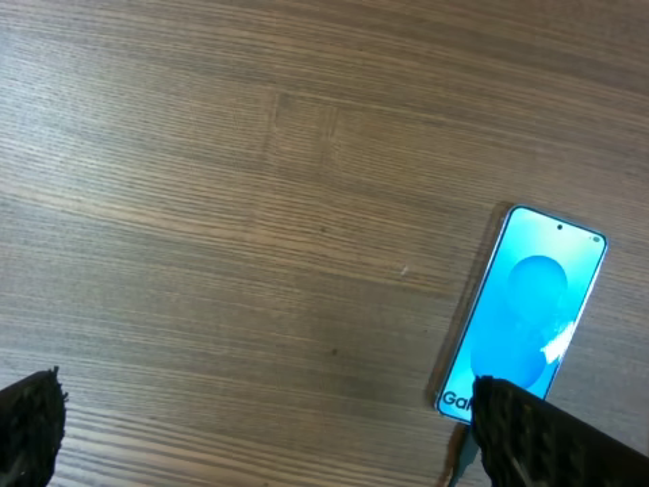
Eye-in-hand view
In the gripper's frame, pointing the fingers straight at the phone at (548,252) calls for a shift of 17.5 cm to the right and 5.5 cm down.
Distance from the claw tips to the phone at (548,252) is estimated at 25.7 cm.
